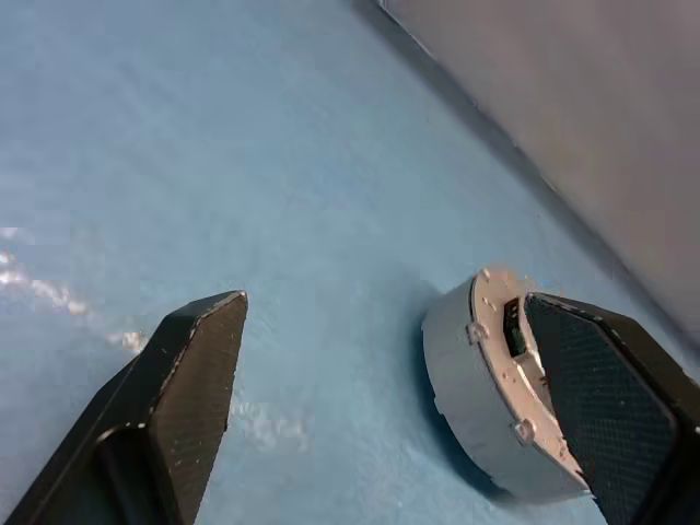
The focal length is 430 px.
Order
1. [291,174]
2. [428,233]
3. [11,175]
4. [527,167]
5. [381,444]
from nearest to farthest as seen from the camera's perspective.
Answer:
1. [11,175]
2. [381,444]
3. [291,174]
4. [428,233]
5. [527,167]

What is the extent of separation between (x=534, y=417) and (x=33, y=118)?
0.186m

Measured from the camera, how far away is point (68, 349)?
0.101m

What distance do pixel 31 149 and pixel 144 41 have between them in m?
0.081

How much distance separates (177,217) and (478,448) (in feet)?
0.441

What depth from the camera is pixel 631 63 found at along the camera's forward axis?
17.93 inches

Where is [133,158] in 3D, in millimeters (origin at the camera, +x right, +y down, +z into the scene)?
(-72, -35, 141)

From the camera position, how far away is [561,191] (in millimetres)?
545

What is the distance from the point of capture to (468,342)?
0.523 ft

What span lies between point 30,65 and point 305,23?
0.677 ft

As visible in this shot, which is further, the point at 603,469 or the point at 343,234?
the point at 343,234

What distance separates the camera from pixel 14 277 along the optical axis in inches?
3.98

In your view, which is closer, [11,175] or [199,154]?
[11,175]

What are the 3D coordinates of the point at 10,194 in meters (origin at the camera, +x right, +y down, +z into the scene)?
(-0.087, -0.018, 0.109)

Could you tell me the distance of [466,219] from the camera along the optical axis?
0.299 m

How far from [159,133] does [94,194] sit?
0.041 m

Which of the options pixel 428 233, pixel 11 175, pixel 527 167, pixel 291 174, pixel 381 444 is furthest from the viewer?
pixel 527 167

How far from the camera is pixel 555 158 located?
53.1 centimetres

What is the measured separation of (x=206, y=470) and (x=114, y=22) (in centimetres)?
17.4

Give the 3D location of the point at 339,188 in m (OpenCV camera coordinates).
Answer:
(-0.006, -0.038, 0.213)

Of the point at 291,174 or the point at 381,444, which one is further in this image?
the point at 291,174

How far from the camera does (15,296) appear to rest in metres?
0.098

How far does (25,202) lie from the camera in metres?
0.110
